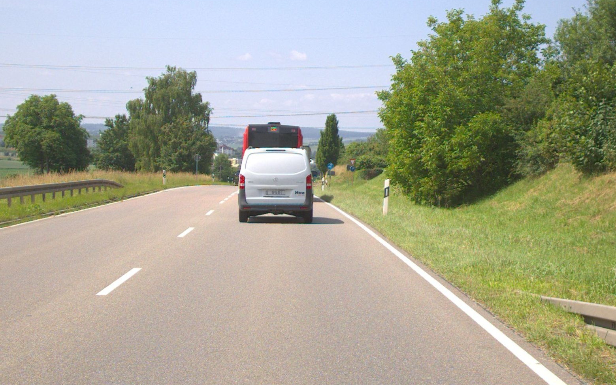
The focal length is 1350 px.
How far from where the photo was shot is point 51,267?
19.0 metres

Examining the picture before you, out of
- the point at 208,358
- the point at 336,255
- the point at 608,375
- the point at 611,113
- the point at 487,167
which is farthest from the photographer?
the point at 487,167

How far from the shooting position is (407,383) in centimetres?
928

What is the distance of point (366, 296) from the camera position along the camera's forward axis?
15.4m

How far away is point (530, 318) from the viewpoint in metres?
12.5

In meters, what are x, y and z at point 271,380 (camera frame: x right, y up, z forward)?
(-0.25, -1.30, 9.45)

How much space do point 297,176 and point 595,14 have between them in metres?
23.2

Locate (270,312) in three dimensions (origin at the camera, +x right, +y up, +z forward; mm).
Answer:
(-374, -1177, 13453)

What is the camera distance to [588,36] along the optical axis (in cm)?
5102

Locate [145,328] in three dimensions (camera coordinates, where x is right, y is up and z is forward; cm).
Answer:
(-146, -121, 1215)

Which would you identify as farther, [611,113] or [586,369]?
[611,113]

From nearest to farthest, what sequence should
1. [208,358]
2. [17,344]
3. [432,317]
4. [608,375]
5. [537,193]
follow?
[608,375] → [208,358] → [17,344] → [432,317] → [537,193]

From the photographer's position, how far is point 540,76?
169ft

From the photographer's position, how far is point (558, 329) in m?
11.6

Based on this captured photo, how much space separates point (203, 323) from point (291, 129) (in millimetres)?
43731

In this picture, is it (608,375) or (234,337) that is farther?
(234,337)

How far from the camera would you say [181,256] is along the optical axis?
20.8m

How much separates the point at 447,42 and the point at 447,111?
2.53 metres

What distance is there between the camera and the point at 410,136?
50.7 m

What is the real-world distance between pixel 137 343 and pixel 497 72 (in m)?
39.1

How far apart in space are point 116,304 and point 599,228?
17.3m

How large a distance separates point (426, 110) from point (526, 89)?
3.91m
